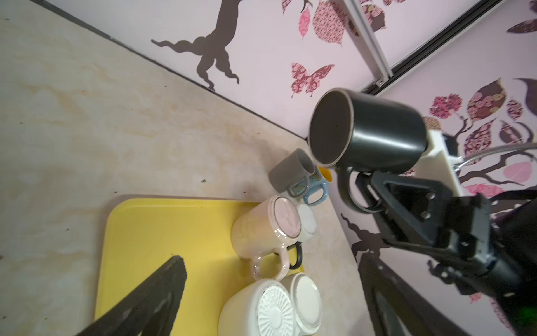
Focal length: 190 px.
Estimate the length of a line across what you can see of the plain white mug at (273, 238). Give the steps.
Physical span ≈ 12.4 cm
Endpoints: (245, 258), (300, 221)
Span in pixels = sqrt((300 - 245)^2 + (258 - 221)^2) = 66 px
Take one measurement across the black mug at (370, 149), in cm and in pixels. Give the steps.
Physical span ≈ 11.7 cm
Endpoints: (315, 106), (401, 173)
Span in pixels = sqrt((401 - 315)^2 + (173 - 106)^2) = 109 px
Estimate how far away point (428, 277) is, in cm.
59.9
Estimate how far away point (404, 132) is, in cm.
18.5
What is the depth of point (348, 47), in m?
0.665
